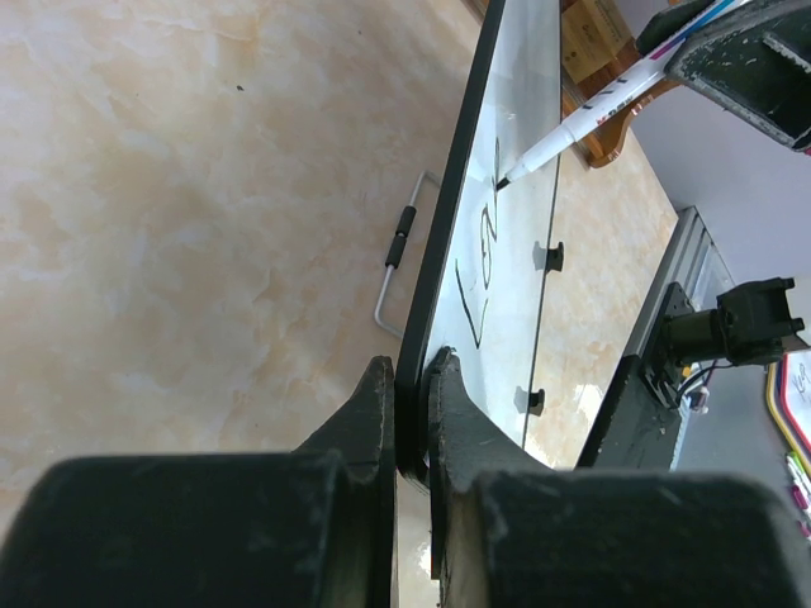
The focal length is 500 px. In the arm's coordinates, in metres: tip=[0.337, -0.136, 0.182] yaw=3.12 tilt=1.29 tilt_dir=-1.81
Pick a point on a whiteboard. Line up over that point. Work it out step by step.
Whiteboard: pixel (479, 284)
Going straight down, the gripper lands at: (236, 419)
Offset right in the image ≈ 0.038 m
Offset up in the image ≈ 0.040 m
Image right, in the arm's axes = (cos(yaw), sin(yaw)) = (cos(3.12), sin(3.12)) = (-1.000, 0.022)
Image up, in the arm's axes = (-sin(yaw), cos(yaw)) = (-0.022, -1.000)
Move = offset right * image right + offset up * image up = 0.038 * (-1.000, 0.022) + 0.040 * (-0.022, -1.000) = (-0.039, -0.039) m
Target = tip + move = (0.337, -0.136) + (-0.039, -0.039) = (0.298, -0.175) m
Length of the move = sqrt((-0.039)^2 + (-0.039)^2) = 0.055 m
Lined up to begin with (within 0.02 m)? 0.055 >= 0.02, so no
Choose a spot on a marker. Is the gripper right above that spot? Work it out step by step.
Marker: pixel (646, 72)
Going straight down, the gripper lands at: (236, 419)
Offset right in the image ≈ 0.065 m
Offset up in the image ≈ 0.108 m
Image right, in the arm's axes = (cos(yaw), sin(yaw)) = (cos(3.12), sin(3.12)) = (-1.000, 0.022)
Image up, in the arm's axes = (-sin(yaw), cos(yaw)) = (-0.022, -1.000)
Move = offset right * image right + offset up * image up = 0.065 * (-1.000, 0.022) + 0.108 * (-0.022, -1.000) = (-0.067, -0.107) m
Target = tip + move = (0.337, -0.136) + (-0.067, -0.107) = (0.270, -0.243) m
Length of the move = sqrt((-0.067)^2 + (-0.107)^2) = 0.126 m
Lined up (within 0.02 m)? 0.126 >= 0.02, so no
